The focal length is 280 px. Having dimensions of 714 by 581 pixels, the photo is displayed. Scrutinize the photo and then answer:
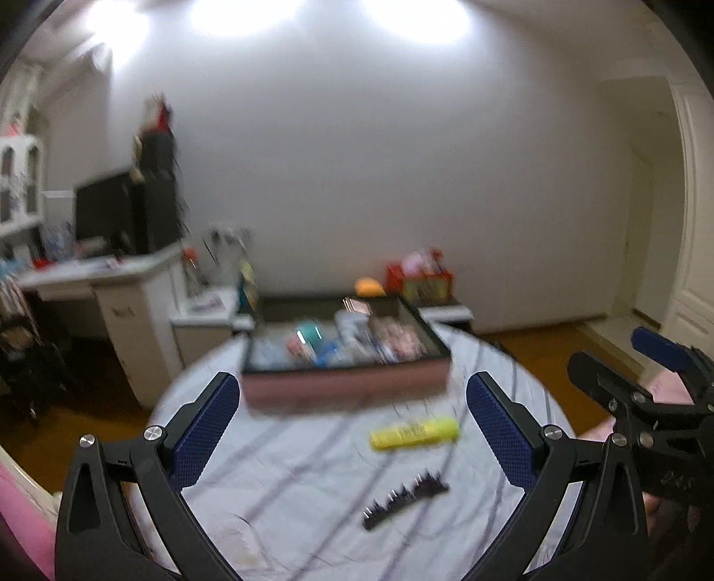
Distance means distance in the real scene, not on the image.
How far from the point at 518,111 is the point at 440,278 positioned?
1322mm

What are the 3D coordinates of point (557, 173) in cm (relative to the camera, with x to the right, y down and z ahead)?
(155.4, -90.6, 147.6)

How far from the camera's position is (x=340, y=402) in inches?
13.30

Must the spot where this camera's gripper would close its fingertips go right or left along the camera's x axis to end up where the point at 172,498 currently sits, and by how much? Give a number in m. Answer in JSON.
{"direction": "left", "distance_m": 0.039}

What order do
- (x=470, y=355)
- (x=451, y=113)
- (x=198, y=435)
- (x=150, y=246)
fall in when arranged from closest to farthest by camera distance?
(x=198, y=435) < (x=470, y=355) < (x=150, y=246) < (x=451, y=113)

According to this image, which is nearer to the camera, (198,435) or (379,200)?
(198,435)

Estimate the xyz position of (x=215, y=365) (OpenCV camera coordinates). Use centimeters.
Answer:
(-21.4, 11.3, 39.0)

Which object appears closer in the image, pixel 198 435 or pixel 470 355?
pixel 198 435

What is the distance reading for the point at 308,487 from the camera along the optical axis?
0.703 feet

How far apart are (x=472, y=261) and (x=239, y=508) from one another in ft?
5.673

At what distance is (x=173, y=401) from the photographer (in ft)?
0.983

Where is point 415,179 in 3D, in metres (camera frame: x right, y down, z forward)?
(0.358, -0.624, 1.386)

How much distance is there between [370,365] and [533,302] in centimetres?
206.9

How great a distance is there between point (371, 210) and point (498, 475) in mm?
1358

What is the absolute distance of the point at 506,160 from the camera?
1.406m

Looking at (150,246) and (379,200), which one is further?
(379,200)

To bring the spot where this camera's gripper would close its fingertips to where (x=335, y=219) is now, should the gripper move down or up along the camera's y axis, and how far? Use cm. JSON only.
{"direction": "up", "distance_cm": 42.5}

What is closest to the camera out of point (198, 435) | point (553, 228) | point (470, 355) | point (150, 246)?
point (198, 435)

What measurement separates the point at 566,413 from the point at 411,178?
1.578m

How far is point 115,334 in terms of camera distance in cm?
88.0

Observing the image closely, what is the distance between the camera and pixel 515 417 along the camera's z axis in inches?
2.79

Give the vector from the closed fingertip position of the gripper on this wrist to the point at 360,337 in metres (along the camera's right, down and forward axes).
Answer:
(0.016, 0.031, 0.286)

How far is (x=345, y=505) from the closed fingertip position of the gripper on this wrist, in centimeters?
17.1

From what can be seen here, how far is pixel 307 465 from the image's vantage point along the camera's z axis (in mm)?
240

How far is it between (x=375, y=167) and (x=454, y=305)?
0.839m

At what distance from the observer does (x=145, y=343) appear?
922 mm

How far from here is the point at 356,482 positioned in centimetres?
22.4
